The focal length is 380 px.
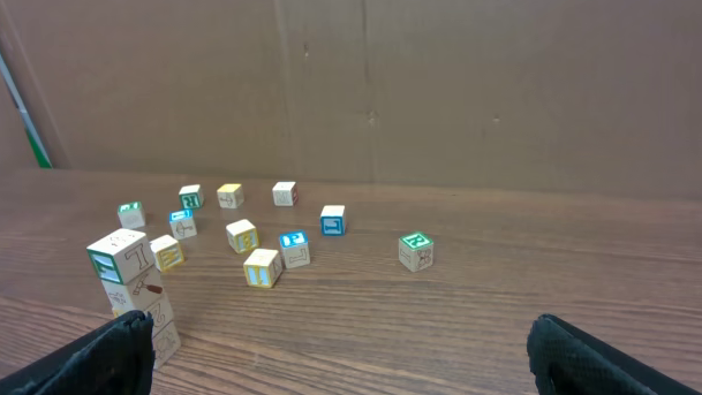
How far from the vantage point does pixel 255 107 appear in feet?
2.179

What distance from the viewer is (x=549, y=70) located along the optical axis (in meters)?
0.498

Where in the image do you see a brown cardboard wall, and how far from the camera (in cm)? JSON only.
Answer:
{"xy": [365, 83], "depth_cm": 58.2}

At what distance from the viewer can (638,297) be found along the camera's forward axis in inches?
13.92

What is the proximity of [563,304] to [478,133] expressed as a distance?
0.946ft

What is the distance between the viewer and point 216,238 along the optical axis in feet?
1.689

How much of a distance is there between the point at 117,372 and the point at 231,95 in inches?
25.60

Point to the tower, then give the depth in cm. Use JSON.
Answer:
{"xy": [127, 291], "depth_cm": 28.5}

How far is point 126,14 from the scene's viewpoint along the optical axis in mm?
672

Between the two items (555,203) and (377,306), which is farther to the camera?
(555,203)

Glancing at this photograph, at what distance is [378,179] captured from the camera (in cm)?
64.7

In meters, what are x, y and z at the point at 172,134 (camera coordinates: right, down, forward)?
(-0.363, -0.129, 0.756)

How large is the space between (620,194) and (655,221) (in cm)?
7.5

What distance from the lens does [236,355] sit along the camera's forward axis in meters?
0.327

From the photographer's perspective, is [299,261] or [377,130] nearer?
[299,261]

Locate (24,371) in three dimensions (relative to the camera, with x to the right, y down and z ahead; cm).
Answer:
(-5.7, 3.0, 6.5)

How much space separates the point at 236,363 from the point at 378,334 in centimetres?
12.5

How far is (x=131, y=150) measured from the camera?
81.7 cm
